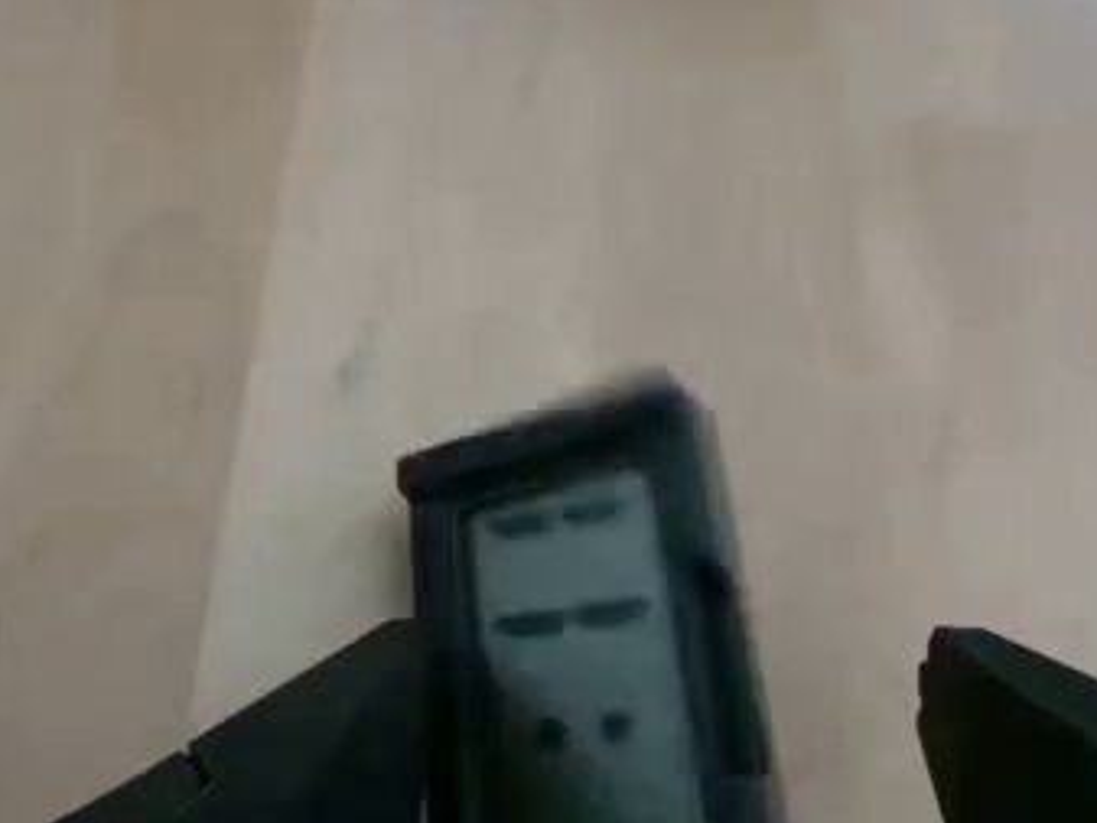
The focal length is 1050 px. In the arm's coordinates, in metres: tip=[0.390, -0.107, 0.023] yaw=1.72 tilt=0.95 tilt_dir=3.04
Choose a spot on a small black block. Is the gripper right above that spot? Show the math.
Small black block: pixel (597, 701)
Where the gripper would land: (671, 659)
Error right in the image ≈ -0.007 m
Error up in the image ≈ -0.004 m
Image right, in the arm's axes = (cos(yaw), sin(yaw)) = (cos(1.72), sin(1.72)) = (-0.149, 0.989)
Image up, in the arm's axes = (-sin(yaw), cos(yaw)) = (-0.989, -0.149)
Move = error right × image right + error up × image up = -0.007 × (-0.149, 0.989) + (-0.004) × (-0.989, -0.149) = (0.005, -0.006) m
Goal = tip + move = (0.390, -0.107) + (0.005, -0.006) = (0.395, -0.113) m
Distance to move = √(0.005² + (-0.006)²) = 0.008 m
Lined up (within 0.02 m)? 0.008 < 0.02, so yes
